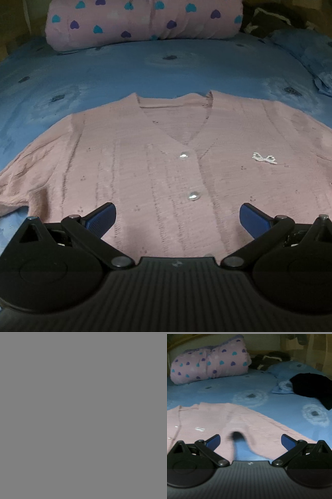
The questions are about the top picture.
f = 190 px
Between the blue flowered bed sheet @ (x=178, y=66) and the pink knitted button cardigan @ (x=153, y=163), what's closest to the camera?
the pink knitted button cardigan

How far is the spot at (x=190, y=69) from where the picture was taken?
46.4 cm

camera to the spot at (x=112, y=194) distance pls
22.3 cm

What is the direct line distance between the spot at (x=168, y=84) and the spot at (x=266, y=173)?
29.0 cm

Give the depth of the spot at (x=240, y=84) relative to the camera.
39.6 cm

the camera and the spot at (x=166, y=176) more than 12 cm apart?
yes

